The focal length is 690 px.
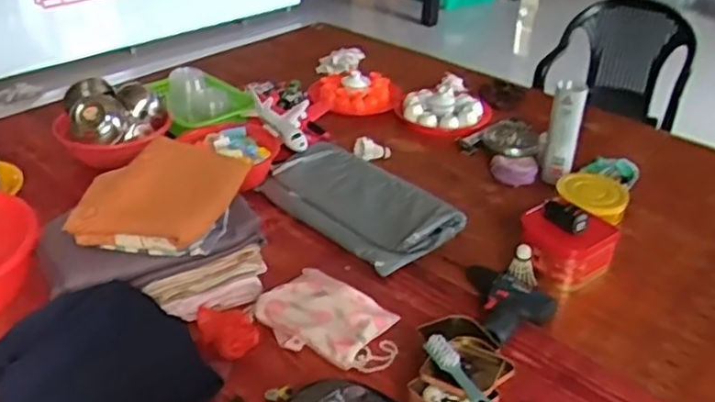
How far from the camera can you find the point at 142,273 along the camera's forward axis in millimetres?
1089

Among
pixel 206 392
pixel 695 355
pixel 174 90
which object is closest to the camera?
pixel 206 392

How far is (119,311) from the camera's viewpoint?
100.1cm

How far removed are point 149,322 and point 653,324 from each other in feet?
2.740

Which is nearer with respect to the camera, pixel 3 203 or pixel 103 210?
pixel 103 210

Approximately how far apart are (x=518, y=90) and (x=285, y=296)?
3.805 feet

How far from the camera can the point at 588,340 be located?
3.782ft

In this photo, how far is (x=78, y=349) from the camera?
3.097ft

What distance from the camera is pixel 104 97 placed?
5.080 feet

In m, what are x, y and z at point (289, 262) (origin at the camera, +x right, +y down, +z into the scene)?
(-0.135, 0.121, 1.363)

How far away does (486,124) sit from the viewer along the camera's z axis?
1.736 m

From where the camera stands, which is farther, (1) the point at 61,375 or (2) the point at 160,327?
(2) the point at 160,327

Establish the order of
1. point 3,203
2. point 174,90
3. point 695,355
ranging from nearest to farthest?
1. point 695,355
2. point 3,203
3. point 174,90

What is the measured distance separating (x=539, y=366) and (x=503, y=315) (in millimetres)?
104

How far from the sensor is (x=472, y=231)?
4.858ft

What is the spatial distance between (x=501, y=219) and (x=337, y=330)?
48.5 centimetres

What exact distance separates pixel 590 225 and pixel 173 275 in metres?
0.722

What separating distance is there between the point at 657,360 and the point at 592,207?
351 mm

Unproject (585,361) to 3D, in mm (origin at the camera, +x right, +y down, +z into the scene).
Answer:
(371, 261, 1118)

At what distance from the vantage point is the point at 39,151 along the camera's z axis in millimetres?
1637

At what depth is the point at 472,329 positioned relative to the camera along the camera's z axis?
1.063m

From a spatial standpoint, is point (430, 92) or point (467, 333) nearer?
point (467, 333)

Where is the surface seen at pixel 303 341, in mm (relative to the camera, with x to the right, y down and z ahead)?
(-86, 225, 1095)
